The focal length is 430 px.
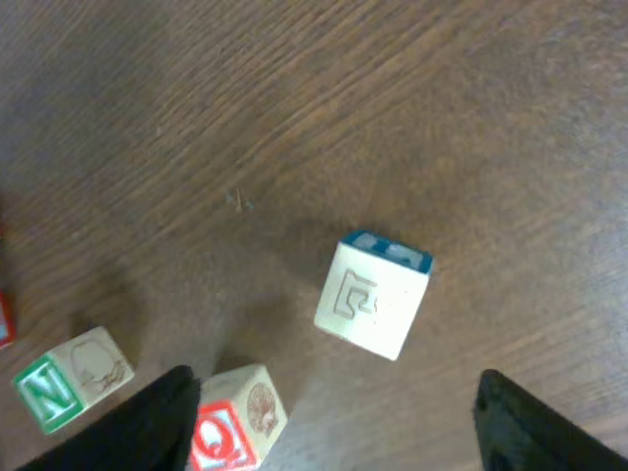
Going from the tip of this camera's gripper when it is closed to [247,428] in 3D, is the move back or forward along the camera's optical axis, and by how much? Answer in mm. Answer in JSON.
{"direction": "forward", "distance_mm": 67}

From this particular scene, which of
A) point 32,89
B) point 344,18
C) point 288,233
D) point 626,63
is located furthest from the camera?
point 32,89

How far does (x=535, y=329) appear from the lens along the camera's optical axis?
0.497 feet

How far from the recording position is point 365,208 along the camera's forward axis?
6.43 inches

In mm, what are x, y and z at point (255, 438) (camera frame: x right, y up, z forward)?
(-22, -78, 164)

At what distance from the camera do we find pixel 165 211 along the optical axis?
7.52 inches

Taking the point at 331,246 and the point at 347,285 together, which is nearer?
the point at 347,285

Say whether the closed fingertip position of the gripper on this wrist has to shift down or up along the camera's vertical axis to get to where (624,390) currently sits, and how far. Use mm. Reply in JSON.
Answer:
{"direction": "down", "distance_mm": 21}

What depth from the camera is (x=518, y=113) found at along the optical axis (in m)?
0.141

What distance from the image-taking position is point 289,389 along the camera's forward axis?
0.614 ft

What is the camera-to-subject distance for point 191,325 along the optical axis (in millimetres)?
197

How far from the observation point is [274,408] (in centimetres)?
18.1

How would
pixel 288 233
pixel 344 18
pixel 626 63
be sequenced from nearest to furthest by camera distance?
pixel 626 63, pixel 344 18, pixel 288 233

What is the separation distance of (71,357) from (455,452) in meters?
0.168

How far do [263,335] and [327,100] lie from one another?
10.2 centimetres

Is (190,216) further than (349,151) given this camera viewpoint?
Yes

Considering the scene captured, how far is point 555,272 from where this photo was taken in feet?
0.480

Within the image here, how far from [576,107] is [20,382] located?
24.7 centimetres

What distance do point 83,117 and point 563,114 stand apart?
0.647 ft

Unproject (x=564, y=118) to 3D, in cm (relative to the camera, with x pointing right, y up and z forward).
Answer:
(8.4, 3.9, 13.8)

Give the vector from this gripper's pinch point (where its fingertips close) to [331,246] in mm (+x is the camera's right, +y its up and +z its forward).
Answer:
(3, 30, 75)

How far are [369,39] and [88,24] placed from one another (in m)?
0.125

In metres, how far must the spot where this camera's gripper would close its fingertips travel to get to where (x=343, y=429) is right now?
0.101

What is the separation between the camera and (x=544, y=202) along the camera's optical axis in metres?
0.144

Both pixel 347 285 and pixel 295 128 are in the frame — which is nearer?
pixel 347 285

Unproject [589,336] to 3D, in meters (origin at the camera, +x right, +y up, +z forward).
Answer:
(0.099, -0.036, 0.146)

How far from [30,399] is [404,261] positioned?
0.175 meters
